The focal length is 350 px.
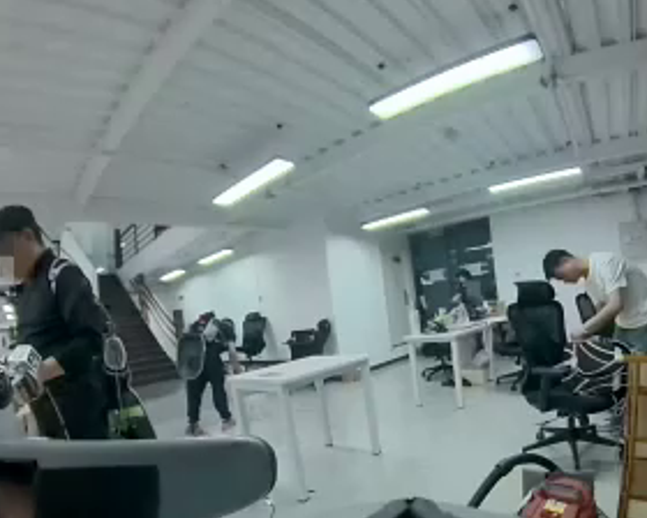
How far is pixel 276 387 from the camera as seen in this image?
190.4 centimetres

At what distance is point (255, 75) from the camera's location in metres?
2.562

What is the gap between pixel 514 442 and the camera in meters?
1.940

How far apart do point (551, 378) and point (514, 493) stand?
26.41 inches

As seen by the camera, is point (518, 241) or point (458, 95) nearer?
point (458, 95)

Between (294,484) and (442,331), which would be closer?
(294,484)

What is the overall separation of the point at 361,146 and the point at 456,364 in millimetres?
2321

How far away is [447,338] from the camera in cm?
305.3

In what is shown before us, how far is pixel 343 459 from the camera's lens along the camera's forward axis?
2.294 m

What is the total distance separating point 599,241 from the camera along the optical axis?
13.054 ft

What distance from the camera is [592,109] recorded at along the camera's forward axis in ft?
9.420

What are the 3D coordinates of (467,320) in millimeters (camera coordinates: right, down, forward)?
(1734, 716, 3940)

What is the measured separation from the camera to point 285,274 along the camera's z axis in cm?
564.2

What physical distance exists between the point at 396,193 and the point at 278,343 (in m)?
2.976

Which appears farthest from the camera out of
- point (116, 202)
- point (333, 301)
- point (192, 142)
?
point (333, 301)

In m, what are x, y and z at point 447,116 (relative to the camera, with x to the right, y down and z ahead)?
(1.014, -1.273, 2.894)

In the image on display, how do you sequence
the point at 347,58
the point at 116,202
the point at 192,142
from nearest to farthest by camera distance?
the point at 347,58 → the point at 192,142 → the point at 116,202

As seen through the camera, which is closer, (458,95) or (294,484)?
(294,484)

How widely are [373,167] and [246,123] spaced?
5.888ft

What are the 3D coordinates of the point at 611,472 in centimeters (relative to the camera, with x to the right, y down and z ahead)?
(151.1, 111.9, 122.8)

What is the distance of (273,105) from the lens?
2.955 metres

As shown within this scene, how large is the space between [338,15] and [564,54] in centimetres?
168.8

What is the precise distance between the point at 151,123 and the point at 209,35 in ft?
3.717
